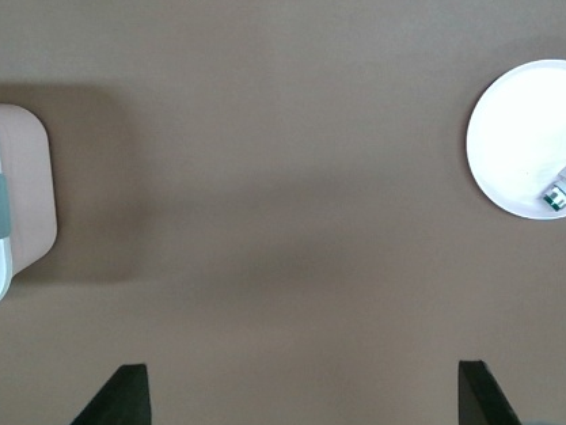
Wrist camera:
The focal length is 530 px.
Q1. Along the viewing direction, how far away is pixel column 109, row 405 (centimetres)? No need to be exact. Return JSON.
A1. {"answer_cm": 13}

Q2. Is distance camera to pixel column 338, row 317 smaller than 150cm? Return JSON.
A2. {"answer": true}

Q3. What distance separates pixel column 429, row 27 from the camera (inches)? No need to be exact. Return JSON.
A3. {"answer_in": 23}

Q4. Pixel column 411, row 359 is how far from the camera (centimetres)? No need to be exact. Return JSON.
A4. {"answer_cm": 67}

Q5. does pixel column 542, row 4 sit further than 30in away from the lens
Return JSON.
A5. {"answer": false}

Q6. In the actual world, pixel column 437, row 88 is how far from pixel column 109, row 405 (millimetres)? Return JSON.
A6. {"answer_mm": 547}

